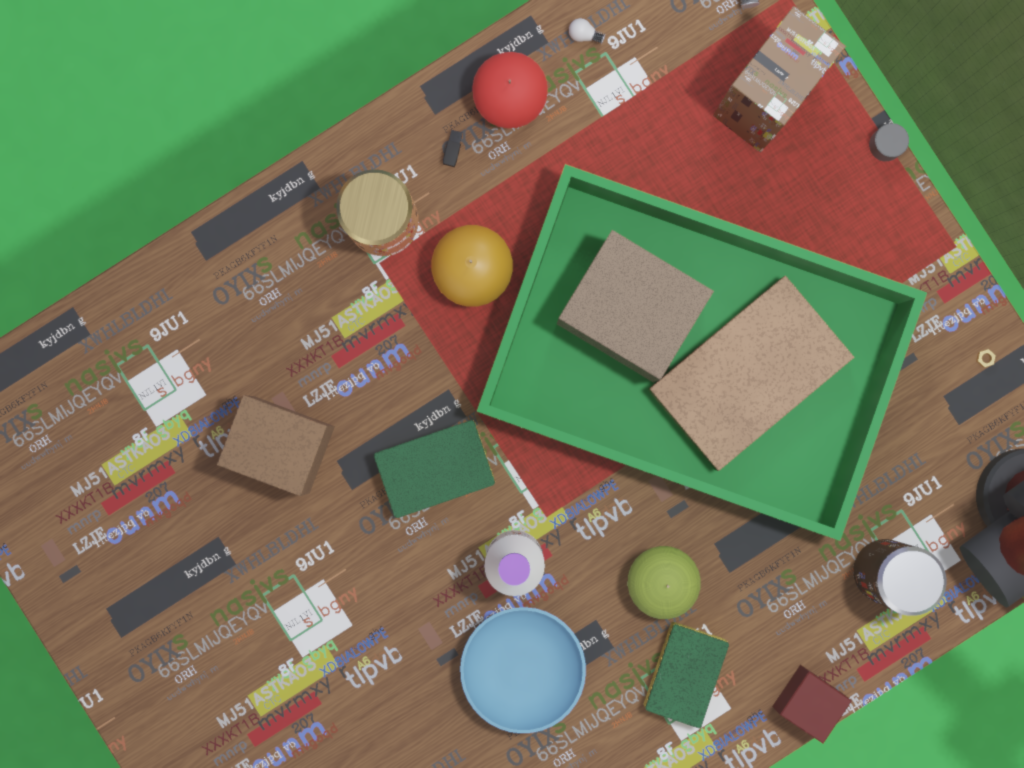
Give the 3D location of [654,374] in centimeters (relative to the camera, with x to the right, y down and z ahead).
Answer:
(13.9, -0.9, 160.4)

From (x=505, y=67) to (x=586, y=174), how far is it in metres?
0.135

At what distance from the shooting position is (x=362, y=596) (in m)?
1.688

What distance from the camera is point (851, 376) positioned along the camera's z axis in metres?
1.690

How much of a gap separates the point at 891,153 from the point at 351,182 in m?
0.550

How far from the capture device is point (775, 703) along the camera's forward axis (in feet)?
5.501

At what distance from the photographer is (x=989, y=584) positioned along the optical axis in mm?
1600

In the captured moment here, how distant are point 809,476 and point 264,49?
1137mm

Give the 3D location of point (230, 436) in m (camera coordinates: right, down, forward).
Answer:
(-0.278, 0.052, 1.618)

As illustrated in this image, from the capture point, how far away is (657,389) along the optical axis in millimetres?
1658

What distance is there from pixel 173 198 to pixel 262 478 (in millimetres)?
891

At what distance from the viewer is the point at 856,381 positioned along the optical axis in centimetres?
169.0

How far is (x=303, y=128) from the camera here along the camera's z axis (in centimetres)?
239.4

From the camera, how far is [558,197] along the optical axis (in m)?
1.624
